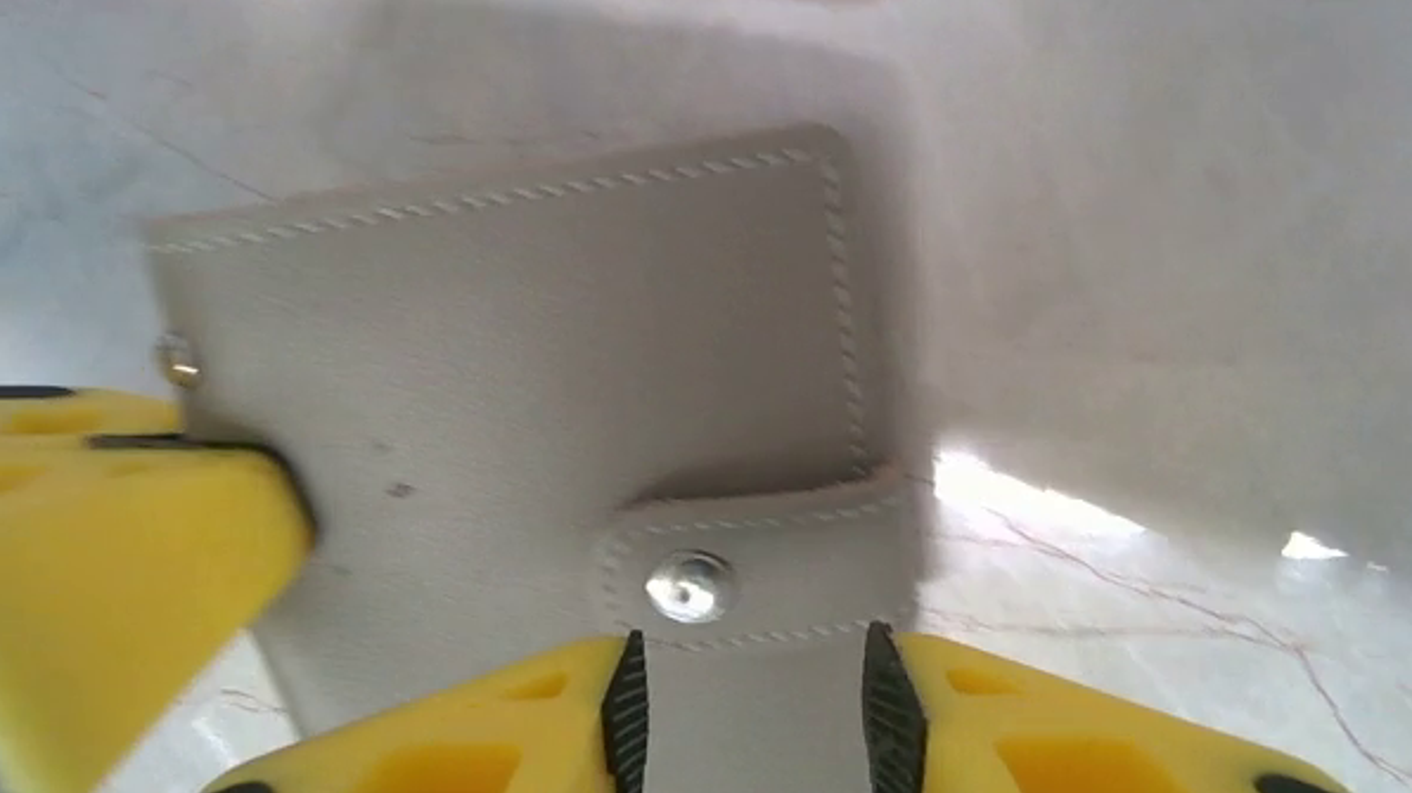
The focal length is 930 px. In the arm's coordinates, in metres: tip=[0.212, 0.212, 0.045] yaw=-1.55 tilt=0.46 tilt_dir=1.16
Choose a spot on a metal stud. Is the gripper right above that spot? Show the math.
Metal stud: pixel (690, 588)
Where the gripper would land: (832, 572)
Error right in the picture ≈ -0.015 m
Error up in the picture ≈ -0.002 m
Picture right, in the arm's axes = (cos(yaw), sin(yaw)) = (cos(-1.55), sin(-1.55)) = (0.021, -1.000)
Picture up, in the arm's axes = (-sin(yaw), cos(yaw)) = (1.000, 0.021)
Move = error right · picture right + error up · picture up = -0.015 · (0.021, -1.000) + (-0.002) · (1.000, 0.021) = (-0.002, 0.015) m
New position = tip + move = (0.212, 0.212) + (-0.002, 0.015) = (0.210, 0.227) m
Distance to move = √((-0.002)² + 0.015²) = 0.015 m
Lined up (within 0.02 m)? 0.015 < 0.02, so yes
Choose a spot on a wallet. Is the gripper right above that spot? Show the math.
Wallet: pixel (579, 398)
Where the gripper would land: (832, 572)
Error right in the picture ≈ -0.029 m
Error up in the picture ≈ 0.022 m
Picture right, in the arm's axes = (cos(yaw), sin(yaw)) = (cos(-1.55), sin(-1.55)) = (0.021, -1.000)
Picture up, in the arm's axes = (-sin(yaw), cos(yaw)) = (1.000, 0.021)
Move = error right · picture right + error up · picture up = -0.029 · (0.021, -1.000) + 0.022 · (1.000, 0.021) = (0.021, 0.029) m
New position = tip + move = (0.212, 0.212) + (0.021, 0.029) = (0.233, 0.241) m
Distance to move = √(0.021² + 0.029²) = 0.036 m
Lined up (within 0.02 m)? 0.036 ≥ 0.02, so no
